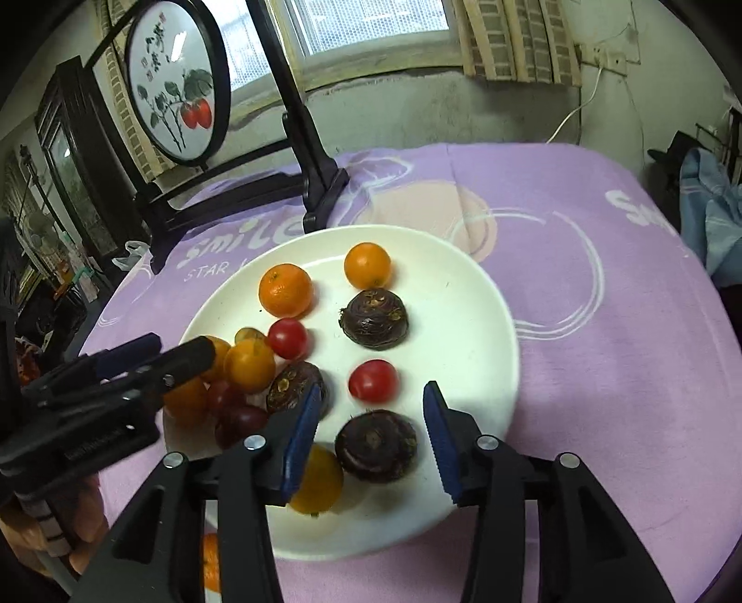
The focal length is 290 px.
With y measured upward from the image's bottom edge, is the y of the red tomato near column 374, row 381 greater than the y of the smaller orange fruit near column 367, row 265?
no

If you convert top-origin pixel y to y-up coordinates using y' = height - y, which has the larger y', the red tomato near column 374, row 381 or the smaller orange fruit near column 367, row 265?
the smaller orange fruit

